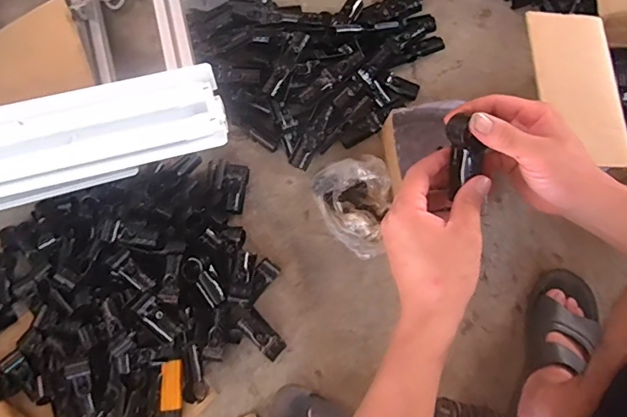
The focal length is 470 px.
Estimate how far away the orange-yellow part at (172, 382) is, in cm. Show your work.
Endpoints: (171, 360), (171, 411)
Actual span ≈ 7.6 cm
Span in pixels = 411 - 360 = 51 px
Distance from the camera = focal length · actual span / span in pixels = 470 · 7.6 / 51 = 70.0 cm
